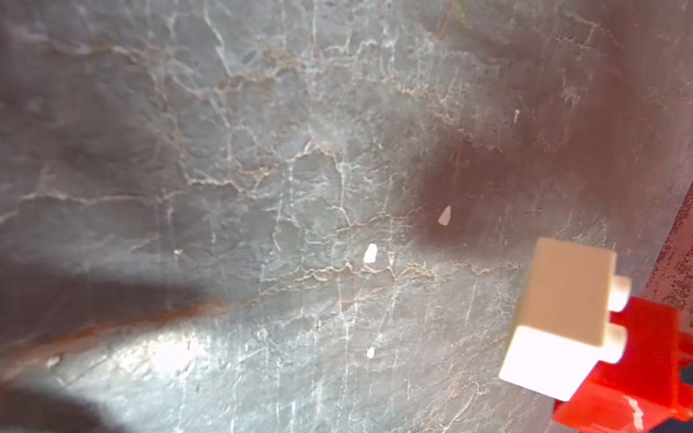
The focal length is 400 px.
depth of the spot at [163, 127]
In millimetres, please.
Answer:
83 millimetres.
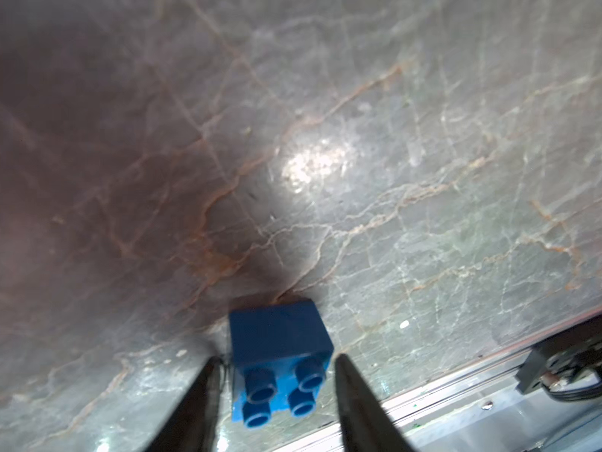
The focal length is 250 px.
depth of the spot at [538, 376]
In millimetres, please.
Answer:
218 millimetres.
